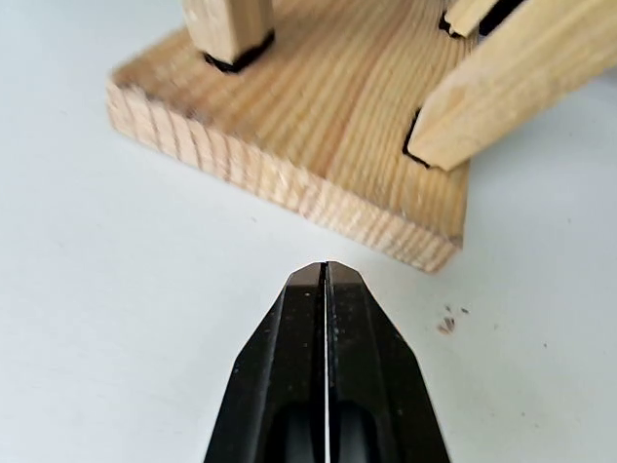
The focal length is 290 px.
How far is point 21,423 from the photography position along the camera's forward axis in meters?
0.07

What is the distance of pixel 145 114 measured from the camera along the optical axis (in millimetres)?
113

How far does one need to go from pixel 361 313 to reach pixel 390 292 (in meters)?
0.05

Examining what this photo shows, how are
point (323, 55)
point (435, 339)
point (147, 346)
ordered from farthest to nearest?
1. point (323, 55)
2. point (435, 339)
3. point (147, 346)

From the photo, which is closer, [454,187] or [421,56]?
[454,187]

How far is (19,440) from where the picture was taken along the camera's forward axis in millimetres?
70

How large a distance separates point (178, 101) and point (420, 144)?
97 mm

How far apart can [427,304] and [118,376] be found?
10.8 cm

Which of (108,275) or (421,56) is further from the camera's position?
(421,56)

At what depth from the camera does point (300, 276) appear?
3.51 inches

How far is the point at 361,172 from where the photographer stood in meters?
0.12

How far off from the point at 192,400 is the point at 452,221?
0.367ft

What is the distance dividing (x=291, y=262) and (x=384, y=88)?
10.1 cm

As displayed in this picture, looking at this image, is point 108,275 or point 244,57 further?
point 244,57

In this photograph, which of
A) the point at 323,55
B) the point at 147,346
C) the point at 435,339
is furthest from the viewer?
the point at 323,55

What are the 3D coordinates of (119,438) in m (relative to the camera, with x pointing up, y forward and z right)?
(-0.055, 0.076, -0.050)

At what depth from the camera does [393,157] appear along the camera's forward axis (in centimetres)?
12.9

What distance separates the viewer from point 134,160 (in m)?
0.12

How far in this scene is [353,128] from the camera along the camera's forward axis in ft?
0.43

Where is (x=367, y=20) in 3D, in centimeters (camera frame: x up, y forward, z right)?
(12.0, 17.8, 3.4)

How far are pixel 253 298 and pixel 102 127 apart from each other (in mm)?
89

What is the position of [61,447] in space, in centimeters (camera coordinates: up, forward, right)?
(-5.5, 7.3, -6.3)

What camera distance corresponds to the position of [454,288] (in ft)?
0.41
